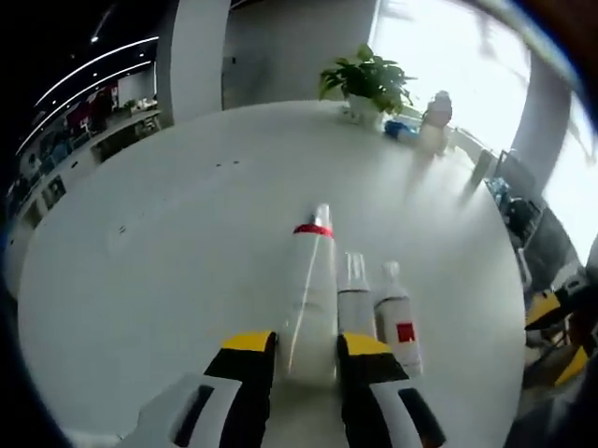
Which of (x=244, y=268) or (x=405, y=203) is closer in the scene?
(x=244, y=268)

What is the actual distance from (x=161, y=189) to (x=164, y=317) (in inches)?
9.14

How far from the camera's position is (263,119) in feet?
1.878

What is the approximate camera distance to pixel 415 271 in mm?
204

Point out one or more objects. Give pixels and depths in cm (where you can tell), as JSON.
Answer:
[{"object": "slim clear-capped bottle", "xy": [354, 301]}, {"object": "potted plant", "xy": [367, 82], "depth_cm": 52.7}, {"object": "red band", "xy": [314, 230]}, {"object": "red label", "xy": [406, 332], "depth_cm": 12.5}, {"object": "white table", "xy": [168, 243], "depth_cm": 19.0}]

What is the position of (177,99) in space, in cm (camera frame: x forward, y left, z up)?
(134.3, 139.7, 154.7)

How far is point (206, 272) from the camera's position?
173 mm

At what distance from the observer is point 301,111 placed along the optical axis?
0.731 m

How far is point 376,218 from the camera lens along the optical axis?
25.9cm

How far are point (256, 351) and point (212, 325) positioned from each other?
8.0cm

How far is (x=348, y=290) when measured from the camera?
148 mm

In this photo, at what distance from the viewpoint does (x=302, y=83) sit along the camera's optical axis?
5.832 feet

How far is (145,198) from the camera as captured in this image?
24.0 cm

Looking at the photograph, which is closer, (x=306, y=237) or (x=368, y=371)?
(x=368, y=371)

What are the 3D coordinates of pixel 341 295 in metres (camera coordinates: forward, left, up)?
(0.145, -0.025, -0.040)

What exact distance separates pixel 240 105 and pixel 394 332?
3161 millimetres

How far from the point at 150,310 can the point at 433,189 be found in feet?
1.687

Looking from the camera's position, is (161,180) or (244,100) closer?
(161,180)
